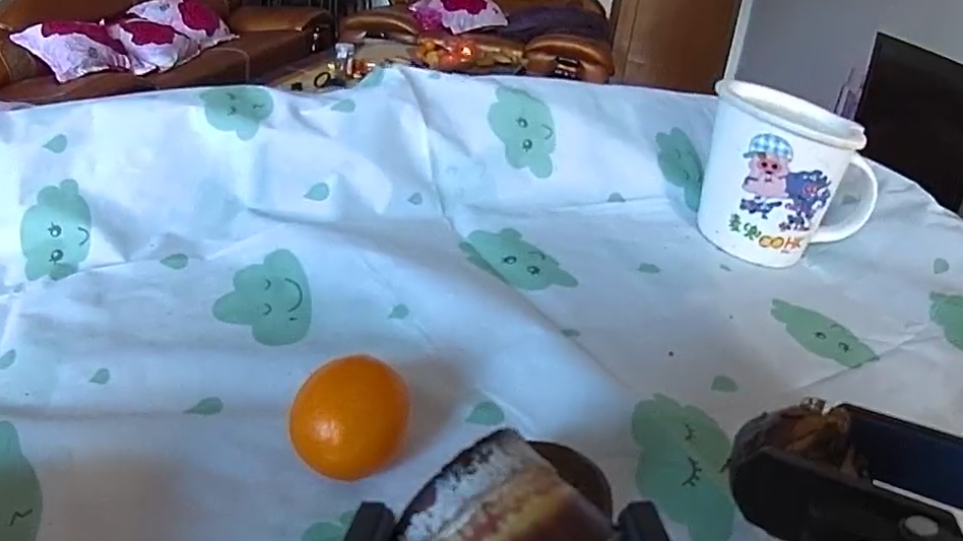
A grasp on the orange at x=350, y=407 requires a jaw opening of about 3.5 centimetres.
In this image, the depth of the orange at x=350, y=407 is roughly 18.1 centimetres.
